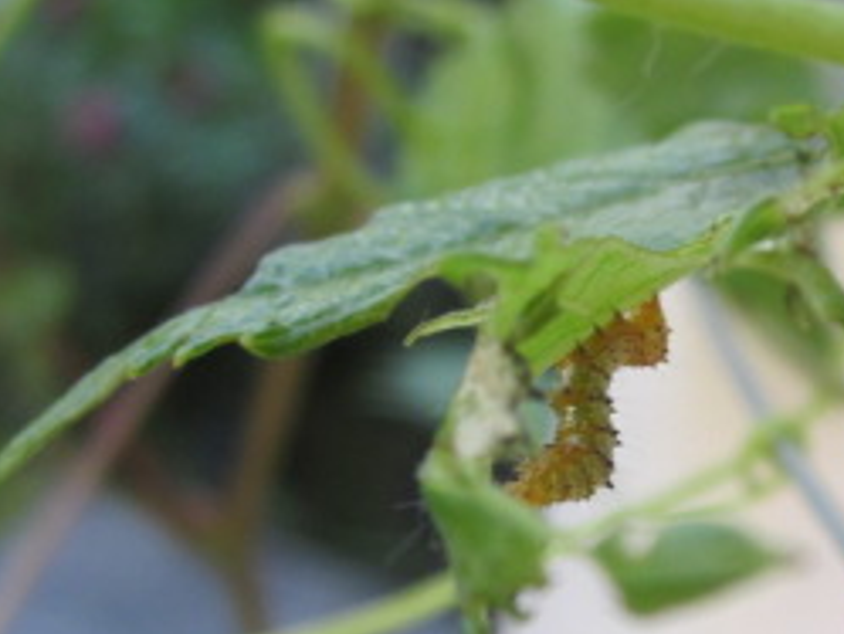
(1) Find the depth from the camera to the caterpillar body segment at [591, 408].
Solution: Roughly 15.8 centimetres.
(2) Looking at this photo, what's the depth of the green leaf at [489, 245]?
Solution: Roughly 15.4 centimetres.
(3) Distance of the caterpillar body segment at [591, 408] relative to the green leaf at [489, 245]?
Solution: Roughly 1.1 centimetres.
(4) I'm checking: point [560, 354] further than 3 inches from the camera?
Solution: Yep.
